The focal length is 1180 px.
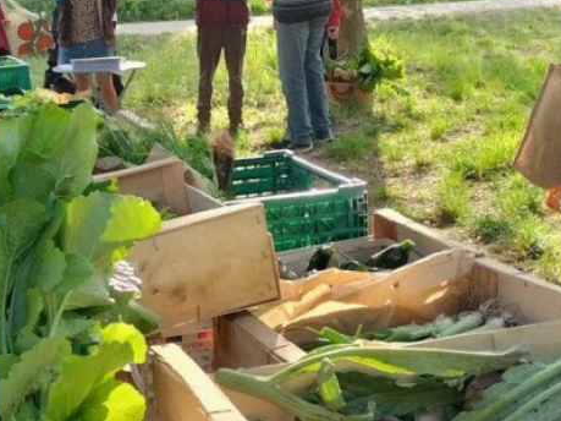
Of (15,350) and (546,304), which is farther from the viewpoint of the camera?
(546,304)

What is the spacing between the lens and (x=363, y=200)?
4.10m

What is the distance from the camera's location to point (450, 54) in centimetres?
1276

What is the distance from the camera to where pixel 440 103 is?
10271 millimetres

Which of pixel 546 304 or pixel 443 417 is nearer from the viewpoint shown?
pixel 443 417

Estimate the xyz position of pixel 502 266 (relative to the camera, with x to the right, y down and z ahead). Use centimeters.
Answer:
(65, 16, 342)

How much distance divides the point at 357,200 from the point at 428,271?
757mm

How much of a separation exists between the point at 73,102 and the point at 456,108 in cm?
575

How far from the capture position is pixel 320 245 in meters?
3.91

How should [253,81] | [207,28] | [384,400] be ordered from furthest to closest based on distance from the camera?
[253,81]
[207,28]
[384,400]

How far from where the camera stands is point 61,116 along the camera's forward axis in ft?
6.35

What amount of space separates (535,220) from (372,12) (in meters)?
12.5

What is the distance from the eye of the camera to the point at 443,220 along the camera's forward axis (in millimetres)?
6976

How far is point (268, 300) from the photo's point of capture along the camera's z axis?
10.4 feet

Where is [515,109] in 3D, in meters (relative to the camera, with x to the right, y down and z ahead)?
(1.95, -0.84, 9.71)

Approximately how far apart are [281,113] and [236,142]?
1.34 meters

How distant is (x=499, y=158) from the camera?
313 inches

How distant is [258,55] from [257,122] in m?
3.31

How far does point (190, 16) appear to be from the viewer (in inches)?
755

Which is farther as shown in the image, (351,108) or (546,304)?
(351,108)

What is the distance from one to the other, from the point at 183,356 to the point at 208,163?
6.42 feet

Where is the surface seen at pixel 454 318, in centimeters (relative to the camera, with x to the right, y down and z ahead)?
(49, 30, 329)

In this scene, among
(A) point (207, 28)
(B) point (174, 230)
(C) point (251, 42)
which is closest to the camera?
(B) point (174, 230)
